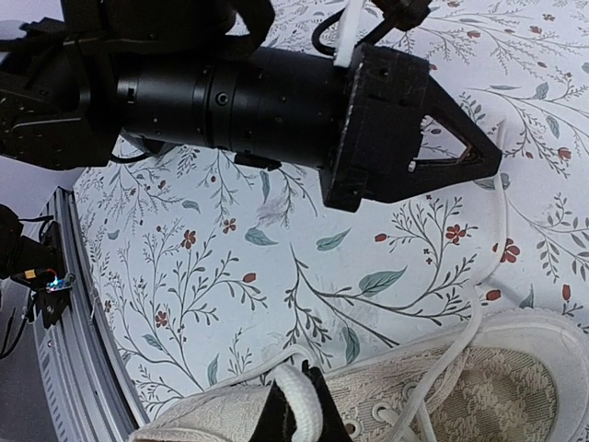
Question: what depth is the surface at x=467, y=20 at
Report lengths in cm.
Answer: 26.2 centimetres.

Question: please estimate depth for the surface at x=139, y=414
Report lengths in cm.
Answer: Roughly 21.4 centimetres.

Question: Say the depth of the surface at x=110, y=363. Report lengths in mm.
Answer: Its depth is about 252 millimetres.

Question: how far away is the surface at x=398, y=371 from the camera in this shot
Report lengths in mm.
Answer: The surface at x=398, y=371 sits about 120 millimetres away.

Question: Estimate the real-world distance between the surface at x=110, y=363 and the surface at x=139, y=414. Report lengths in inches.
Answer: It's about 2.6 inches.

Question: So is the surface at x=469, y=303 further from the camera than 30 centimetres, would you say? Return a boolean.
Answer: False

